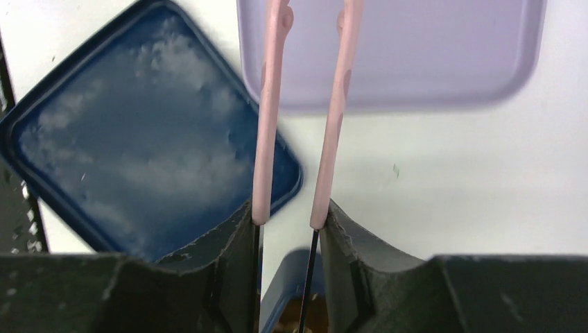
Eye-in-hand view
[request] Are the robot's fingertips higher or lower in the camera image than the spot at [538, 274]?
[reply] higher
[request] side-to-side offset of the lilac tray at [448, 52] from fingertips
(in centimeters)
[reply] right: 12.2 cm
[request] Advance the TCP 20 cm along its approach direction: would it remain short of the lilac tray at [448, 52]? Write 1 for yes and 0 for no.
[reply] 0
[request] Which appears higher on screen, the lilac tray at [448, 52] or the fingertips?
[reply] the lilac tray at [448, 52]
